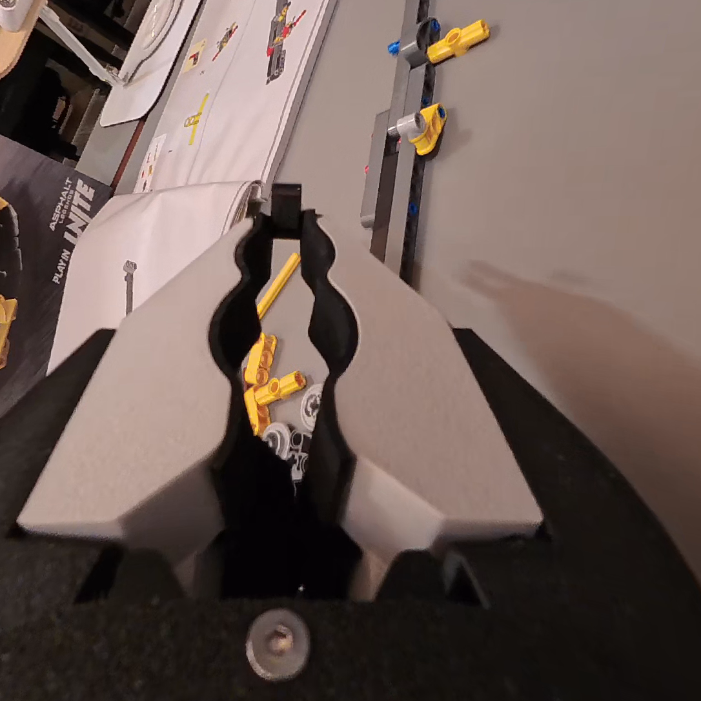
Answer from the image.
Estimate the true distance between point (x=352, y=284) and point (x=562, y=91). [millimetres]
It's about 118 millimetres.
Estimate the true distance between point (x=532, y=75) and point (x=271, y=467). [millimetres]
It's about 170 millimetres.
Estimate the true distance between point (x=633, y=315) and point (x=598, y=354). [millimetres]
It's about 13 millimetres.
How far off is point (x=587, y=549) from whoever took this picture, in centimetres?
Depth: 6.9 centimetres.
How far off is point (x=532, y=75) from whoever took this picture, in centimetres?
It's roughly 18.0 centimetres from the lens.
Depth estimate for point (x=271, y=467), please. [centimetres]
I'd estimate 20.1 centimetres.
